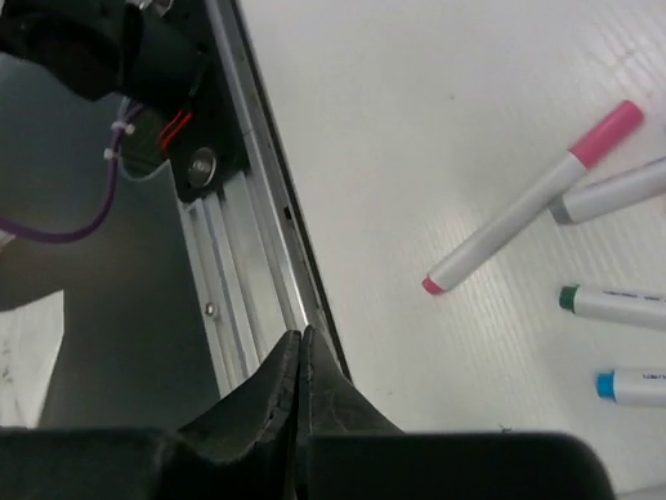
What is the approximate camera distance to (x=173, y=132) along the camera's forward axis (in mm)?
391

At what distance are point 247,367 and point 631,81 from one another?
26.0cm

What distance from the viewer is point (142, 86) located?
353 millimetres

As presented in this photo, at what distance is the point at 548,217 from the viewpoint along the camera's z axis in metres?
0.235

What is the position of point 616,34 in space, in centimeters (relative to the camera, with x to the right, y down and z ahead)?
(12.5, -9.5, 23.0)

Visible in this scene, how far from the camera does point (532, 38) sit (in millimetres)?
252

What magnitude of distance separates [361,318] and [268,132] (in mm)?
151

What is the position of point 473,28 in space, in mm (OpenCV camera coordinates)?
(73, -115, 271)

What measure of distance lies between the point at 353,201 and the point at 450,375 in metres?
0.113

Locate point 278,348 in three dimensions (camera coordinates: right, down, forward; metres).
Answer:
(-0.013, 0.024, 0.123)

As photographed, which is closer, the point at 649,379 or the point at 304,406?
the point at 304,406

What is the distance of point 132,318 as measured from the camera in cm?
41.8

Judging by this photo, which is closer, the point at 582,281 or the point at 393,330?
the point at 582,281

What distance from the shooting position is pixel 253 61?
0.371m

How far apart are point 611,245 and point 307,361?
0.541ft

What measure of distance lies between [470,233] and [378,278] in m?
0.057

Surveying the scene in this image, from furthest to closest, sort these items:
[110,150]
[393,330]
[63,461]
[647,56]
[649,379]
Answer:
[110,150], [393,330], [647,56], [649,379], [63,461]

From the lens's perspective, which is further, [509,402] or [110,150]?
[110,150]

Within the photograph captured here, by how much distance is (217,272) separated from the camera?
0.357m

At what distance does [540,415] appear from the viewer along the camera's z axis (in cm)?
22.3

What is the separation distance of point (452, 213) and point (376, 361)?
88mm

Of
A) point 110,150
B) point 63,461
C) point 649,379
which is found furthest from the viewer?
point 110,150

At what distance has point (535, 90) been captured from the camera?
0.248m
